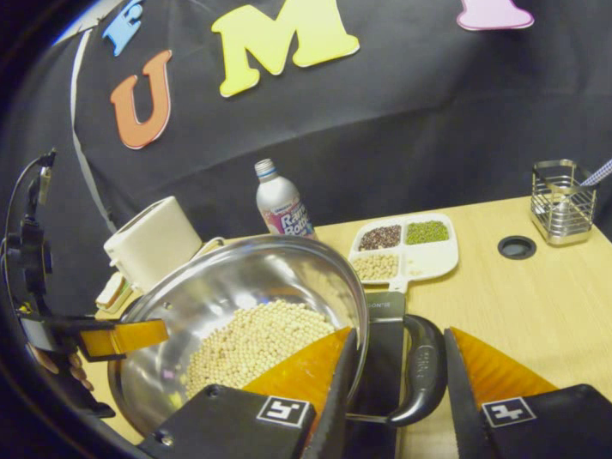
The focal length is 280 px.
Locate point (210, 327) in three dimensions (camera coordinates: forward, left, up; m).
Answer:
(0.302, 0.123, -0.127)

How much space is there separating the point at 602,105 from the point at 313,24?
2.233ft

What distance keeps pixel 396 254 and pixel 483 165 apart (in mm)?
336

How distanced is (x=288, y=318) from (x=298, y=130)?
1.626ft

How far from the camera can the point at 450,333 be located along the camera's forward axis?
11.8cm

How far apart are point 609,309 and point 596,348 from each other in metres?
0.06

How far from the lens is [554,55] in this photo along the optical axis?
27.4 centimetres

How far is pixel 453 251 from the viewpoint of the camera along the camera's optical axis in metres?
0.33

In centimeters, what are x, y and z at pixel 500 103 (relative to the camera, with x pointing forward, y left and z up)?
(40.2, -36.7, 29.9)

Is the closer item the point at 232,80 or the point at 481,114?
the point at 481,114

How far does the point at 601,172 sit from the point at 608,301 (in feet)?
0.58

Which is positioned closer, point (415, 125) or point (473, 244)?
point (473, 244)

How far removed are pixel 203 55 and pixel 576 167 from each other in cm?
85.7

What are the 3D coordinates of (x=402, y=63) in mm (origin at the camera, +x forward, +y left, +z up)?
(446, -164, 384)

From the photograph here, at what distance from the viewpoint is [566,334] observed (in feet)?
0.51

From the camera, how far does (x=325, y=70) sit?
1.697 feet

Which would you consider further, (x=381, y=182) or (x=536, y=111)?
(x=381, y=182)

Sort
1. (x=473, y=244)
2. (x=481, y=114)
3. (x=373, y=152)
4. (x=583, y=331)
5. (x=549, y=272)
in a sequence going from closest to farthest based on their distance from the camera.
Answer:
(x=583, y=331)
(x=549, y=272)
(x=473, y=244)
(x=481, y=114)
(x=373, y=152)

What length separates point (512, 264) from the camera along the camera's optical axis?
273mm

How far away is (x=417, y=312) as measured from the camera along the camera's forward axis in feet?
0.93

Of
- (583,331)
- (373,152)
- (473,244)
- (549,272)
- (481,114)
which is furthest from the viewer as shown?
(373,152)

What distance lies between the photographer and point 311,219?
0.73 m

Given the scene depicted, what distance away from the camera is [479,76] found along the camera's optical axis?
392 mm
